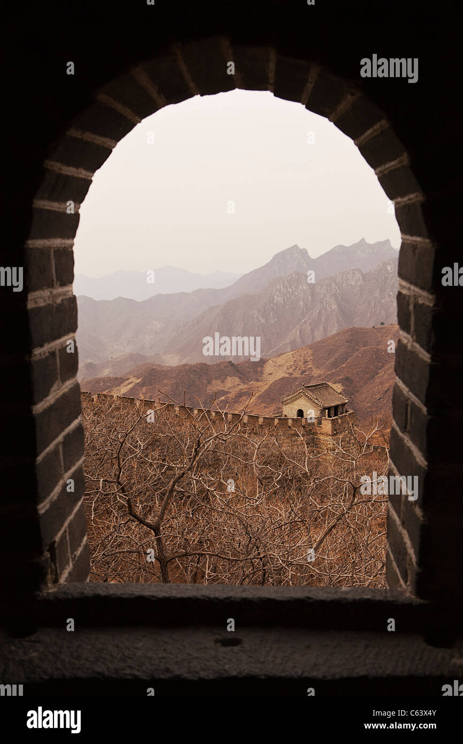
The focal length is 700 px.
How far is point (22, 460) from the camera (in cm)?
137.0
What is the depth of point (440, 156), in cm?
128.2
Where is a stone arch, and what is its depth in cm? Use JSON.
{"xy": [58, 295], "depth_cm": 145.5}
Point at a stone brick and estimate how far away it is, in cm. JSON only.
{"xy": [62, 507], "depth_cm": 146.8}
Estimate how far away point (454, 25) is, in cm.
128.0
